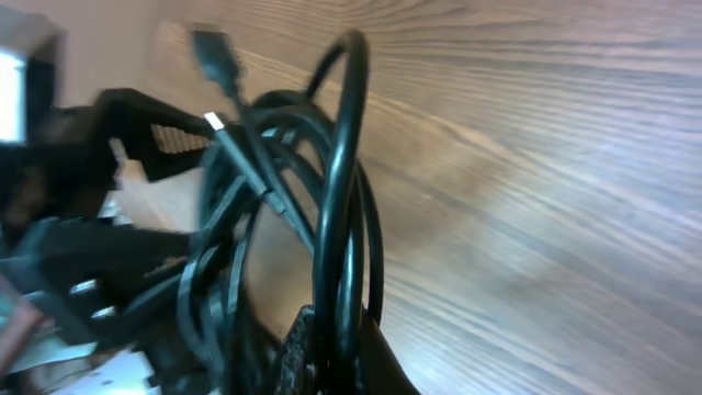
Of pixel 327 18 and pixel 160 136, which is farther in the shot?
pixel 327 18

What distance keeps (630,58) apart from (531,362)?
11.25 inches

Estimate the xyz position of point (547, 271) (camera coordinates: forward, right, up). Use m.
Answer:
(0.330, 0.186, -0.071)

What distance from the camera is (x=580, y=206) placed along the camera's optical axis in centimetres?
31.8

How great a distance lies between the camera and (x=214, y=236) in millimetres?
149

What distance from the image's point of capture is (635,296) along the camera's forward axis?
0.963ft

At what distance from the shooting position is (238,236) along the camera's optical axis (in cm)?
15.8

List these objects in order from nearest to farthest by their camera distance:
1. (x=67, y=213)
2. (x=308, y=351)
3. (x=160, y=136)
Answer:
(x=308, y=351) < (x=67, y=213) < (x=160, y=136)

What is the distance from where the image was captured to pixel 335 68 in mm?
477

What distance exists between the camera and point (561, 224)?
326 millimetres

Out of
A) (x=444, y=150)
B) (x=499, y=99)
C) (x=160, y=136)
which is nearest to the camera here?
(x=160, y=136)

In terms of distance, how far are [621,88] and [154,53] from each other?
81.4 centimetres

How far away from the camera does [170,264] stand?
163 mm

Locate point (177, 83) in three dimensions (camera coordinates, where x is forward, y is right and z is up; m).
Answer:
(0.693, -0.335, 0.219)

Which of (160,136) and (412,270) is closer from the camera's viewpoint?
(160,136)

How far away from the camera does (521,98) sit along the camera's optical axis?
0.35 metres

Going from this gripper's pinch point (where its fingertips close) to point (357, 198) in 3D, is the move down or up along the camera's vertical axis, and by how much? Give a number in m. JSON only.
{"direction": "up", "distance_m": 0.034}

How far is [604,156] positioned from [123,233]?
362 millimetres

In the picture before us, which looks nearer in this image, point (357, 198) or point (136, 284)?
point (357, 198)

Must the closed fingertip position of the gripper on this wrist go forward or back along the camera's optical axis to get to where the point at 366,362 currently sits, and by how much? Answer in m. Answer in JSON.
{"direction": "back", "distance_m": 0.030}

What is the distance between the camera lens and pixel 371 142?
0.44 m

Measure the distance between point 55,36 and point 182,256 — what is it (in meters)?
0.11

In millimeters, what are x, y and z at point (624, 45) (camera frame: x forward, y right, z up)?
(305, 240, 130)

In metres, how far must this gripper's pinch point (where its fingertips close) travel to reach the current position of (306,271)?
0.41

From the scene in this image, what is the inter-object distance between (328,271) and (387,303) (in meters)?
0.36

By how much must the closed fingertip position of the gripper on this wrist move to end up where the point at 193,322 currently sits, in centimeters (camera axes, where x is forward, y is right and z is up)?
(6.3, -6.8, -2.1)

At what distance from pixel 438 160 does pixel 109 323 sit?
0.33 meters
